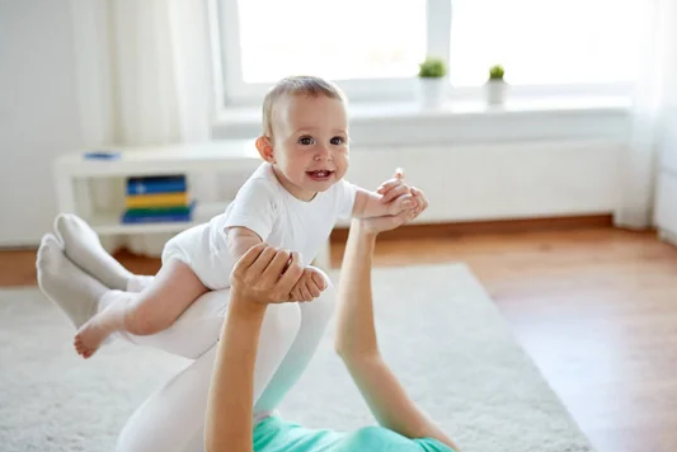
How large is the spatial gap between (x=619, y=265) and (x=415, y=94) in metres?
1.26

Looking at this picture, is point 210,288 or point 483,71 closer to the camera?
point 210,288

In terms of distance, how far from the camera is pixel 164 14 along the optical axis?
3.11 meters

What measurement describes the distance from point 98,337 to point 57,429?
63 cm

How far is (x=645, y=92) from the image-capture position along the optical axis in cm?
334

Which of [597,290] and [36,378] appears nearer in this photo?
[36,378]

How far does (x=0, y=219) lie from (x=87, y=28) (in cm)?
99

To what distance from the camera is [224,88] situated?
3.61 m

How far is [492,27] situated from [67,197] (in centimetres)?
211

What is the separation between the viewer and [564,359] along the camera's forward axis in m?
2.32

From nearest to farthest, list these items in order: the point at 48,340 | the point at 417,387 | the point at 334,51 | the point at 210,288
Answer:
the point at 210,288, the point at 417,387, the point at 48,340, the point at 334,51

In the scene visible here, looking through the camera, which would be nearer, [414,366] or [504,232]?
[414,366]

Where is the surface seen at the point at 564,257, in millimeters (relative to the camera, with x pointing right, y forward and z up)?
(988, 3255, -136)

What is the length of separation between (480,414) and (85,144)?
211cm

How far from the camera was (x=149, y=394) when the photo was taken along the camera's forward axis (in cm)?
217

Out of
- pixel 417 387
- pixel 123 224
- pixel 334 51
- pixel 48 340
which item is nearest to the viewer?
pixel 417 387

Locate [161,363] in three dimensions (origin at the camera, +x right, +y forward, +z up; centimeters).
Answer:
(-55, 237, -43)

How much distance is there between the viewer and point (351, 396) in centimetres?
213

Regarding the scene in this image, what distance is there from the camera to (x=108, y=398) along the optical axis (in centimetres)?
216

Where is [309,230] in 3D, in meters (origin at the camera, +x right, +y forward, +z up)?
(-0.05, 1.41, -0.01)

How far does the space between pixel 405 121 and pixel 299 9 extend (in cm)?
74

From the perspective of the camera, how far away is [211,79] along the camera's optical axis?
3403mm

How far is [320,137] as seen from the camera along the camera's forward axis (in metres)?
1.29
